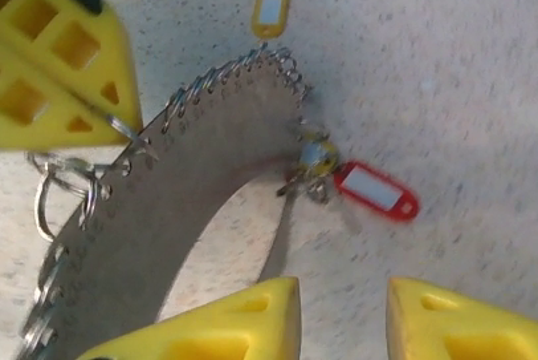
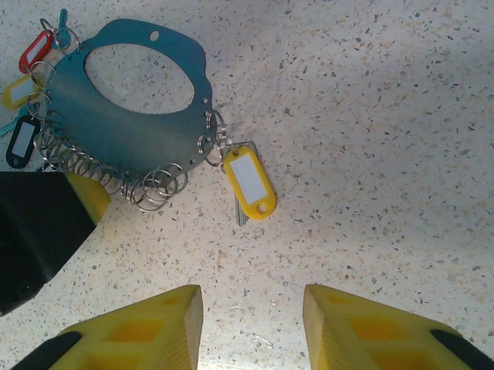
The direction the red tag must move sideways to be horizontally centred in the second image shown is right.
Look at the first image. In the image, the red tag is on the right.
